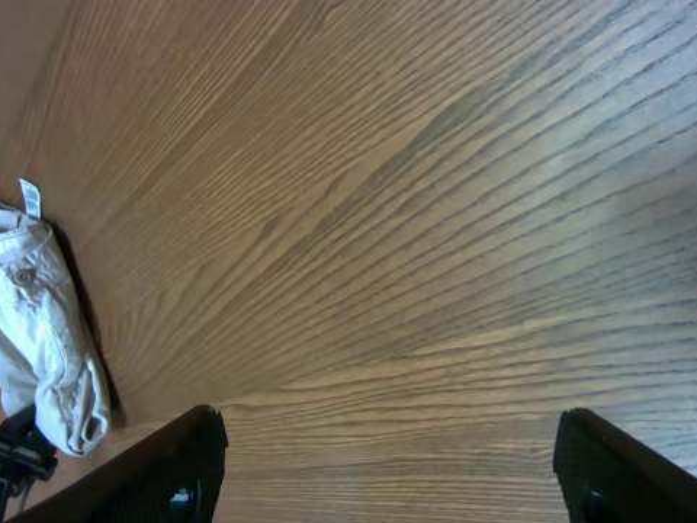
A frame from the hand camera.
Point to a label, then give the depth in millimetres. Not visible? Then just say "can't see it".
Answer: column 29, row 195, 586 millimeters
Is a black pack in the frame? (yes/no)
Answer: No
what is distance of the shorts to the camera
[millimetres]
Not visible? Then just say "can't see it".
Answer: 587 millimeters
